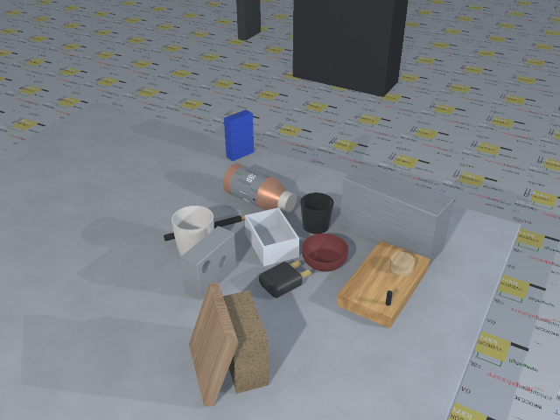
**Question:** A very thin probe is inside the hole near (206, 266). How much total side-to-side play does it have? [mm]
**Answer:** 17 mm

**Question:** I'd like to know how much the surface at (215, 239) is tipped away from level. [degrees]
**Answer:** 0°

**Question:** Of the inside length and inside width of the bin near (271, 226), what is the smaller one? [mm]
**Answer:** 46 mm

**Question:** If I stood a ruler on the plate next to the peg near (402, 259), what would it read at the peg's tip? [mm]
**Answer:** 14 mm

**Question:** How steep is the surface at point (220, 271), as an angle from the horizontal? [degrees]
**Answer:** 89°

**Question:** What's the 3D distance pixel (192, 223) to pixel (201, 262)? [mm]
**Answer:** 123 mm

